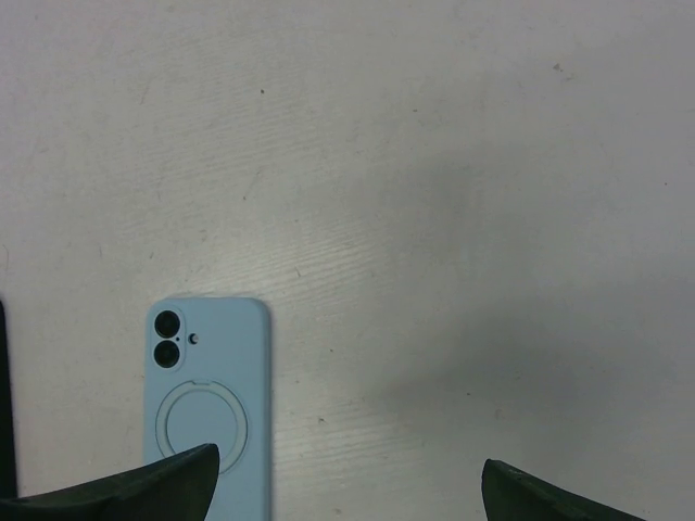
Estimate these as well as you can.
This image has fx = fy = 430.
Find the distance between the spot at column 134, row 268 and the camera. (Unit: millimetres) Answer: 262 millimetres.
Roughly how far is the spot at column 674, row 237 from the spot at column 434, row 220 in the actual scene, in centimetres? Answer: 12.6 centimetres.
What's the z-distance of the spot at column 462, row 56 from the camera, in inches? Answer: 8.7 inches.
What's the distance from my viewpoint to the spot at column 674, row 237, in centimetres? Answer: 22.4 centimetres.
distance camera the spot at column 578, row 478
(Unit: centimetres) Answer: 25.0 centimetres.
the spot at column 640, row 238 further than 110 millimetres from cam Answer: Yes.
